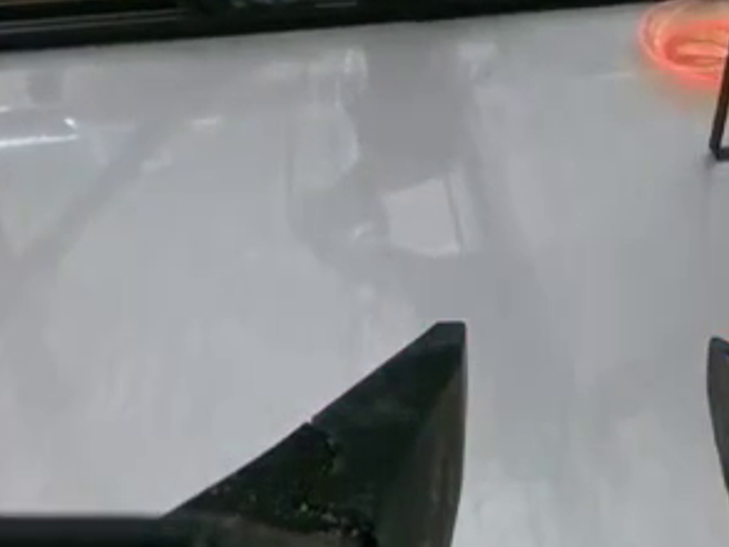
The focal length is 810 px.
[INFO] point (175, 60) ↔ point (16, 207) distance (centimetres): 17
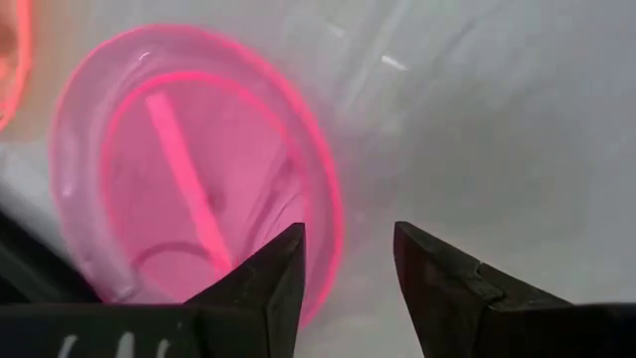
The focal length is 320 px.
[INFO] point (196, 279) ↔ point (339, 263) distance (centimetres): 8
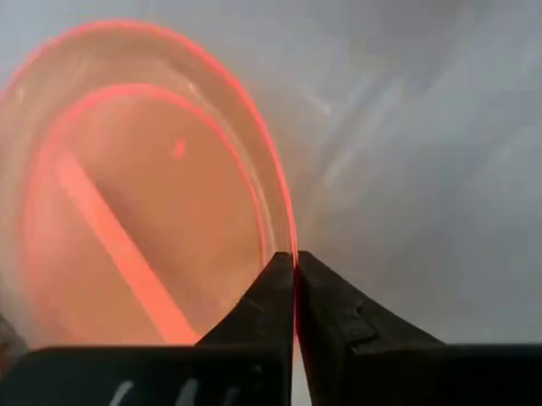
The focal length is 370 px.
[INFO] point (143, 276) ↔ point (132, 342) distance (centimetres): 3
